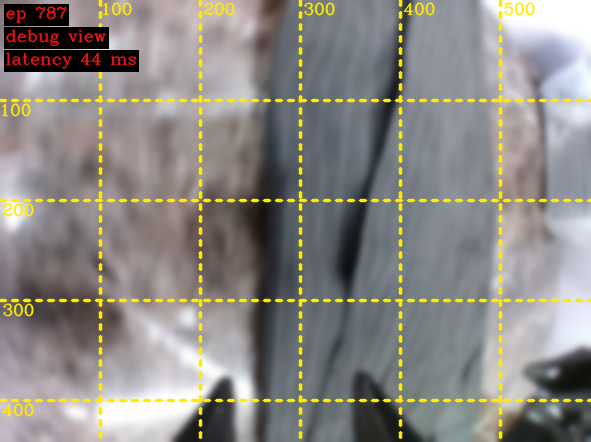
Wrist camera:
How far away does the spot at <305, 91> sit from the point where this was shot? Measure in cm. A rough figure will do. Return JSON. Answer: {"estimate_cm": 16}
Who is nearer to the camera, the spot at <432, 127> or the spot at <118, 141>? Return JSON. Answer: {"estimate": "spot at <118, 141>"}
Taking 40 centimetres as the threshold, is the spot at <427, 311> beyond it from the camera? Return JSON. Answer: {"estimate": false}
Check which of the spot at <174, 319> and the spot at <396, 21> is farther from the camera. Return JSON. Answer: {"estimate": "spot at <396, 21>"}
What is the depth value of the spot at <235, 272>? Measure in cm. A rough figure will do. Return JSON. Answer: {"estimate_cm": 14}
